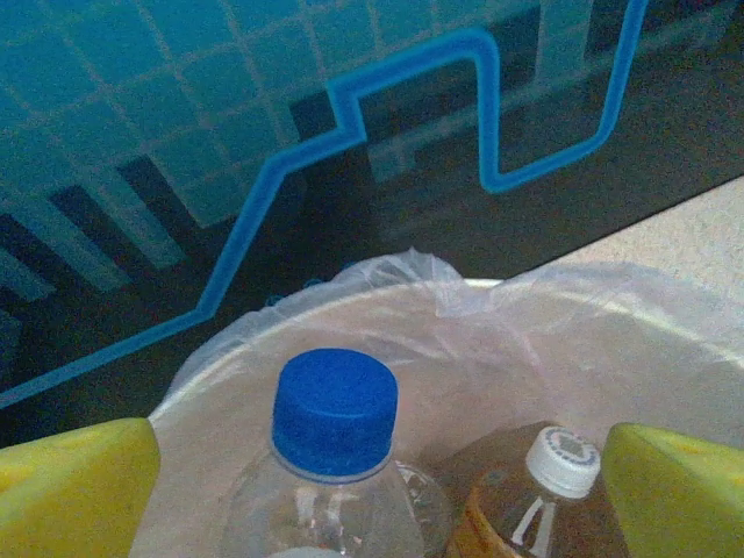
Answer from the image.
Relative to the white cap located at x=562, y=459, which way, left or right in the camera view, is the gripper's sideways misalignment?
left
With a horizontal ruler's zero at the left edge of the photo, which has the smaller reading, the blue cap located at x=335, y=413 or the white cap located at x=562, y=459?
the blue cap
